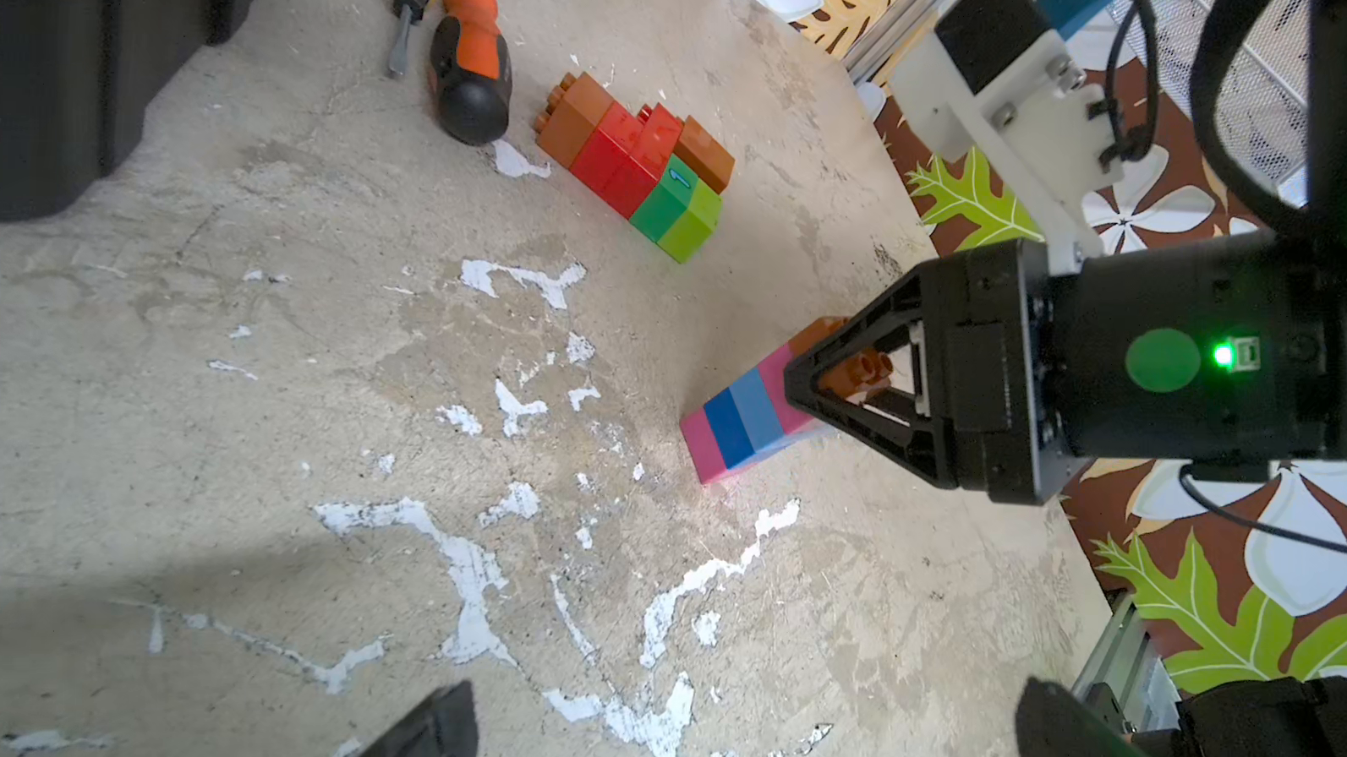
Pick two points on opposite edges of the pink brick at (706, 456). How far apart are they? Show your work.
Real size ≈ 3.2 cm
Edges: (690, 414), (715, 480)
Apparent size = √((715 − 690)² + (480 − 414)²) = 71 px
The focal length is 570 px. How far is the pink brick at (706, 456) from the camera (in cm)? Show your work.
Distance = focal length × real size / apparent size = 570 × 3.2 / 71 = 25.7 cm
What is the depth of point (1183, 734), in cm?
36.0
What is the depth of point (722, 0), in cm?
56.8
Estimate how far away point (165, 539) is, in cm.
14.3
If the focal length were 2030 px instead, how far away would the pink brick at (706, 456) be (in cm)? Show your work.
Distance = focal length × real size / apparent size = 2030 × 3.2 / 71 = 91.5 cm
